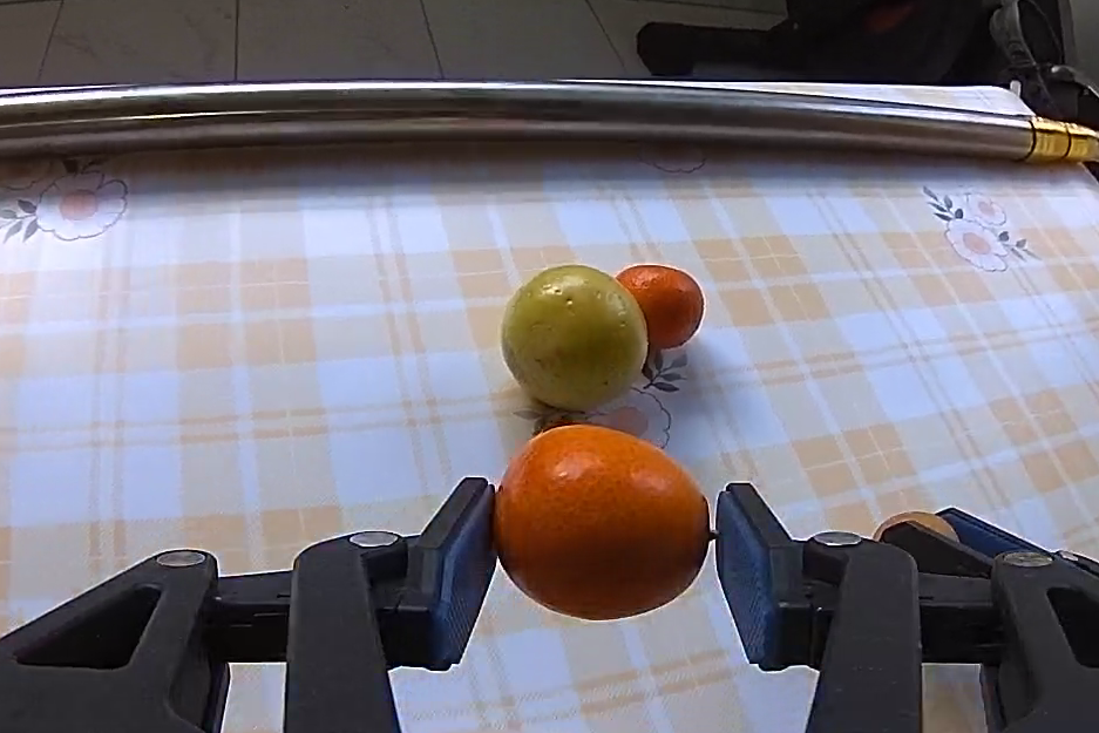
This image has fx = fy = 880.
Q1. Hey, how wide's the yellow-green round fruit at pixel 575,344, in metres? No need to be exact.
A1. About 0.05 m.

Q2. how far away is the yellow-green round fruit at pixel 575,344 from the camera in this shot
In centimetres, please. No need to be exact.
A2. About 27 cm.

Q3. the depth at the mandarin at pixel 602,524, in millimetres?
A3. About 126 mm.

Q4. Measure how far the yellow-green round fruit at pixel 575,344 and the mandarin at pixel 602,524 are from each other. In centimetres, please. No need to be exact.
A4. About 15 cm.

